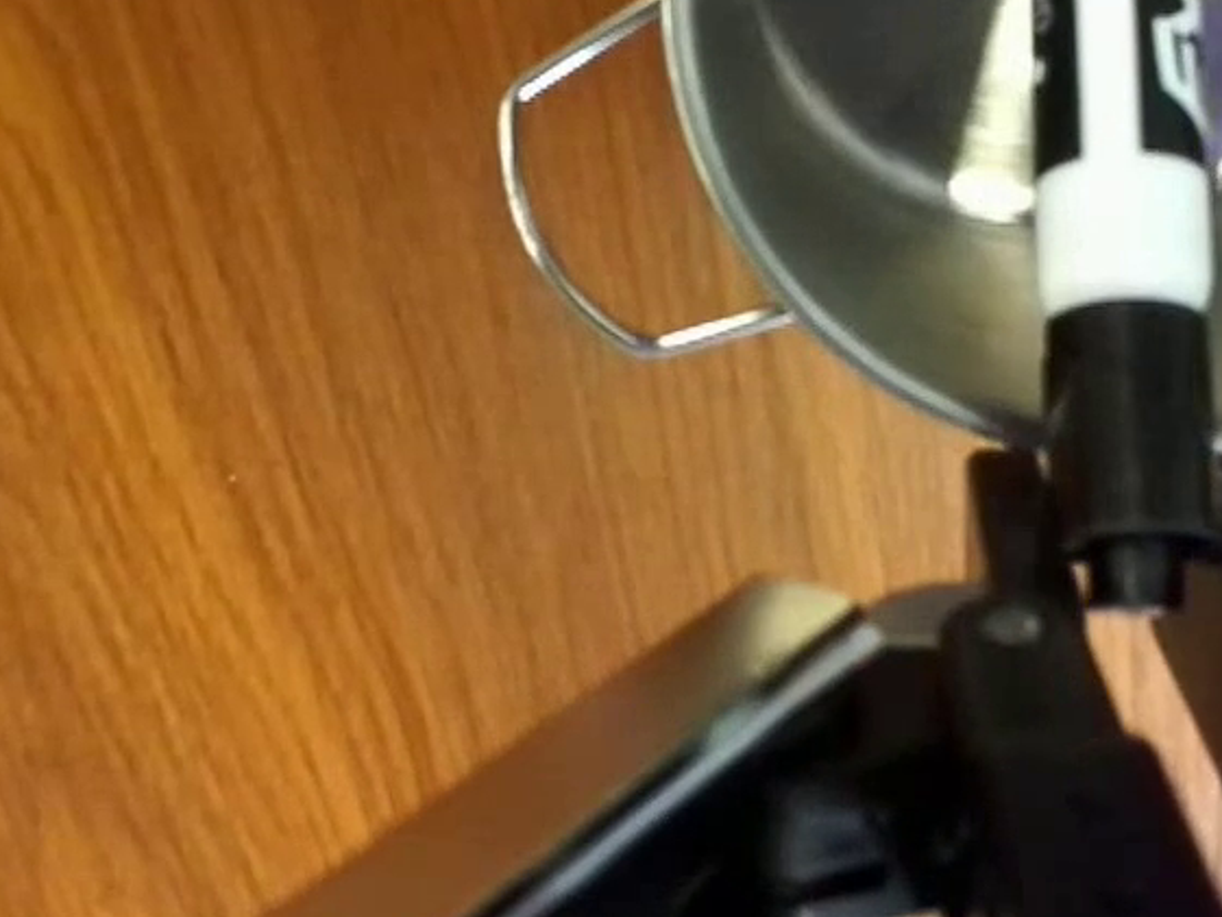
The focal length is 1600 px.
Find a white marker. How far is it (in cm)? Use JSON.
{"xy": [1118, 27], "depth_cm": 15.8}
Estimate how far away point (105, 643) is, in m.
0.249
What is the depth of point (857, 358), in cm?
16.8
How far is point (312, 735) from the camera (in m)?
0.259
